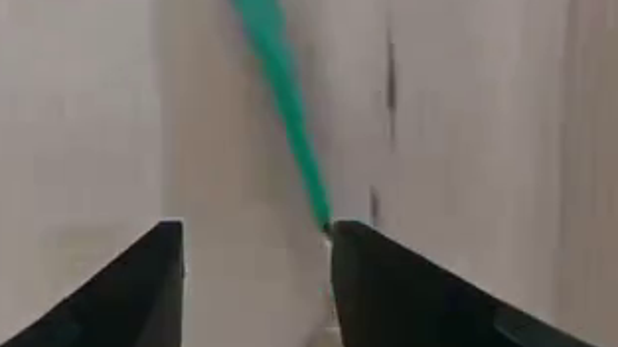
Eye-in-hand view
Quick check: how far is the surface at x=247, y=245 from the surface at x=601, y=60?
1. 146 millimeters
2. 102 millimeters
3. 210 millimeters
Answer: 2
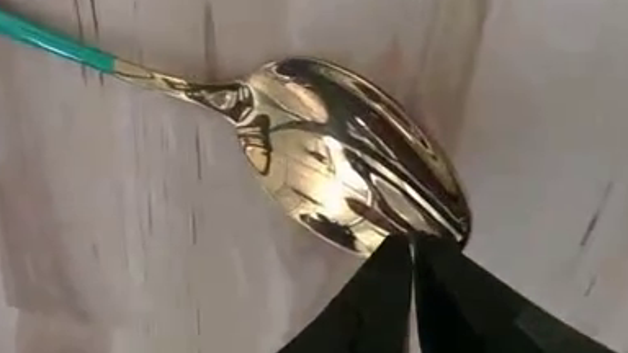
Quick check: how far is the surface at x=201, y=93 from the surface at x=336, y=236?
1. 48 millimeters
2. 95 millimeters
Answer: 1
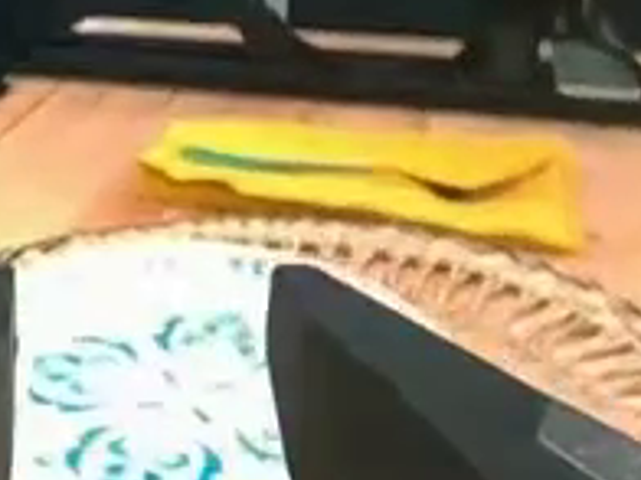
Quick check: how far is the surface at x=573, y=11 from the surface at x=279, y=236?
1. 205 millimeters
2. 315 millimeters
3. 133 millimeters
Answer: 2
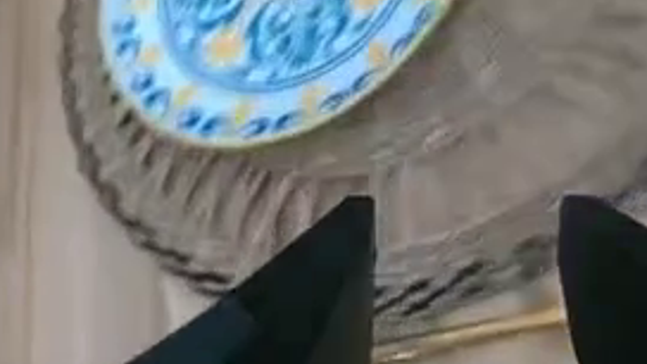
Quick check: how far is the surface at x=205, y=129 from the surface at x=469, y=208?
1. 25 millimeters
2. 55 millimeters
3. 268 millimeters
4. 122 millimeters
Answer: 4
